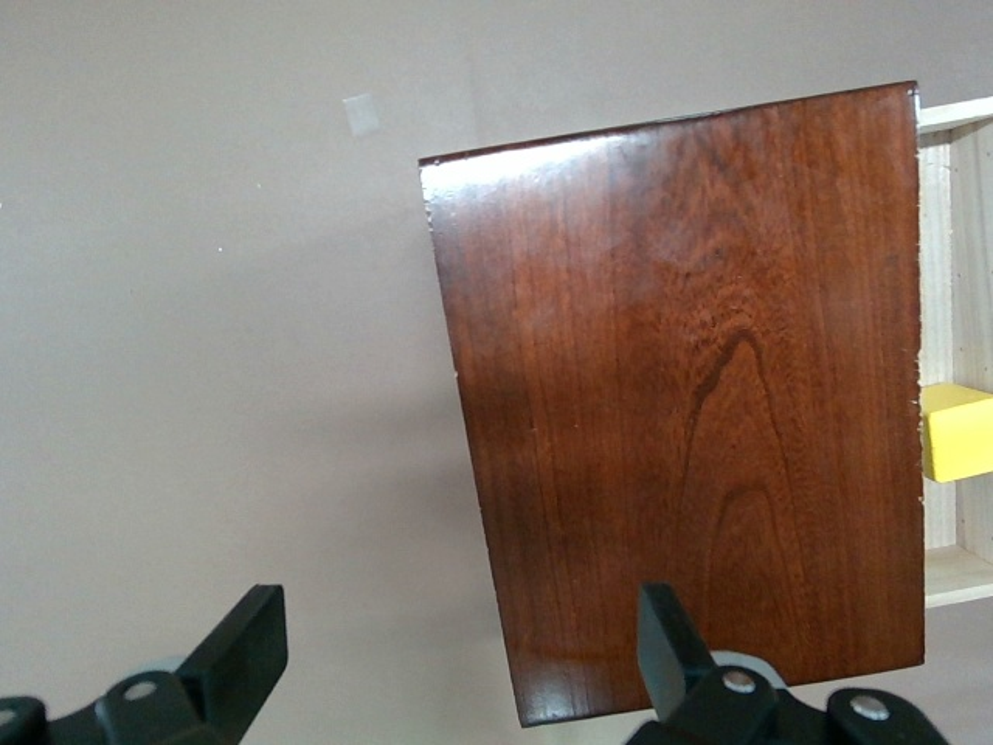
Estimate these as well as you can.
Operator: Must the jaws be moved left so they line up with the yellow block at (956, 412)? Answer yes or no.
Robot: no
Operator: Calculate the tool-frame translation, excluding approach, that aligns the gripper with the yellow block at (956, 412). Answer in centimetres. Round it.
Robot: 30 cm right, 2 cm up
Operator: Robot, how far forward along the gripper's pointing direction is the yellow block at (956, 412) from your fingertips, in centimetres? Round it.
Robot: 22 cm
